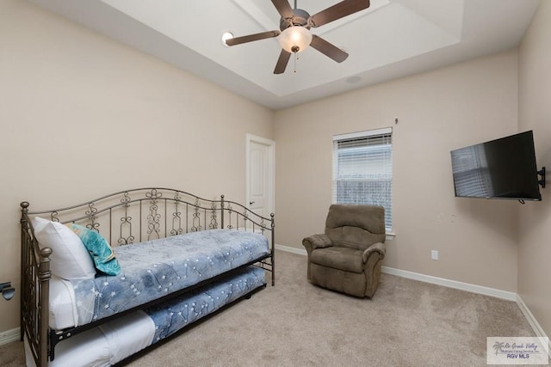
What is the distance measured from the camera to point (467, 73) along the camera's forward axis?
2895 millimetres

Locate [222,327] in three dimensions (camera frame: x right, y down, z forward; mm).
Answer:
(-473, 1286, 2145)

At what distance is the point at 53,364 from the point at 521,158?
3562 mm

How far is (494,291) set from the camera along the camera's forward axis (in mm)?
2723

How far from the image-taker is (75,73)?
2.25 m

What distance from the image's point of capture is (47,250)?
1.29 metres

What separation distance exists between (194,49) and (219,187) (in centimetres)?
184

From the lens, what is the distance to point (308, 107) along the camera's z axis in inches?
170

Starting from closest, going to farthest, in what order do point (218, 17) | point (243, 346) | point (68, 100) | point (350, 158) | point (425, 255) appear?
point (243, 346) < point (68, 100) < point (218, 17) < point (425, 255) < point (350, 158)

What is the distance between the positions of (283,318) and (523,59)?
3551 millimetres

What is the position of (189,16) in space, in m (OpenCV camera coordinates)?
(-0.89, -1.74, 2.49)

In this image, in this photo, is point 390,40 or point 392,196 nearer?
point 390,40

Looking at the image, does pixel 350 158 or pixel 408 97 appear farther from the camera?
pixel 350 158

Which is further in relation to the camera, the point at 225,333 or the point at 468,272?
the point at 468,272

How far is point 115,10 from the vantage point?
211 cm

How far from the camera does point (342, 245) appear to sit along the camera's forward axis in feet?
10.6

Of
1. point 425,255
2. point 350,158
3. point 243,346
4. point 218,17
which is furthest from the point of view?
point 350,158

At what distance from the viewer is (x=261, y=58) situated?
3375mm

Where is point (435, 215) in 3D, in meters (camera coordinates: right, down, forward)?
(2.06, 0.41, 3.09)

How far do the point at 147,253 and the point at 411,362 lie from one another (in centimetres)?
227

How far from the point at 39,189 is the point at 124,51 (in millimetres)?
1631

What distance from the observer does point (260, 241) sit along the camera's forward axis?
2836 millimetres

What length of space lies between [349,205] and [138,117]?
9.48 feet
